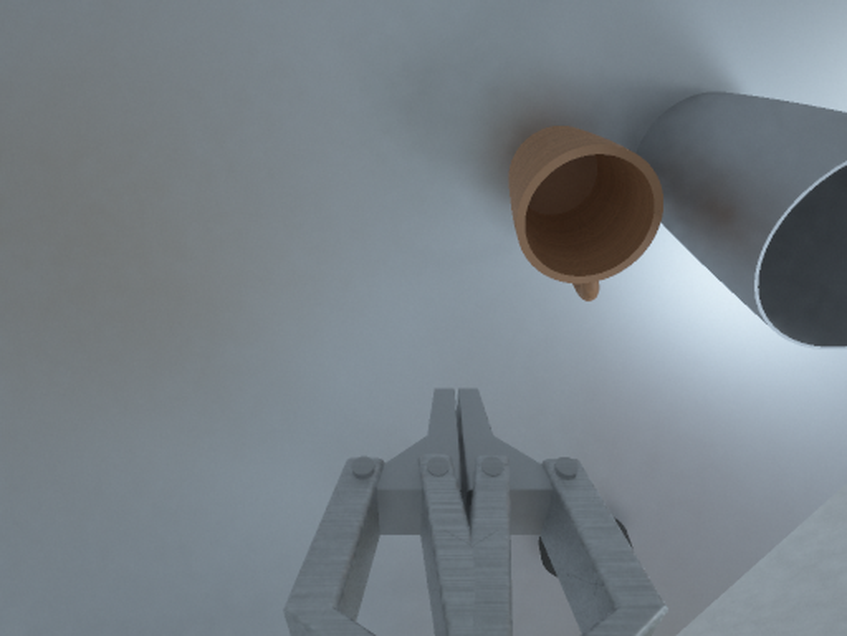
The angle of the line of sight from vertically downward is 31°.
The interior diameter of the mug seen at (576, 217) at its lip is 0.06 m.
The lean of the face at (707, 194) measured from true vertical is 1°.
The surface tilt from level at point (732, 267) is 90°.
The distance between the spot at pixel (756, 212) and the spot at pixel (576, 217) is 0.13 m.
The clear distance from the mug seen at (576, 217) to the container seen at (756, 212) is 0.01 m.
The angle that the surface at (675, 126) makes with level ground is 88°.
